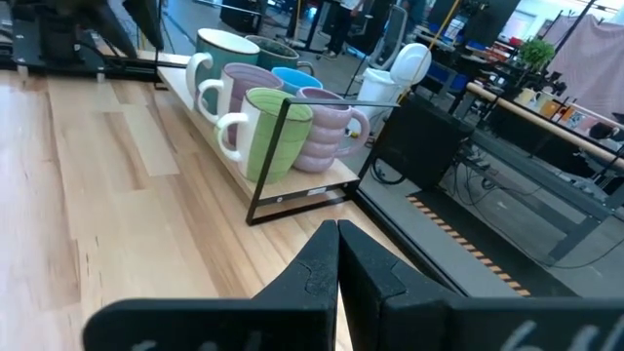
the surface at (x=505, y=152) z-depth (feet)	7.9
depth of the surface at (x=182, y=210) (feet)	1.3
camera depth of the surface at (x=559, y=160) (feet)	8.6
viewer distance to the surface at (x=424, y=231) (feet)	6.8
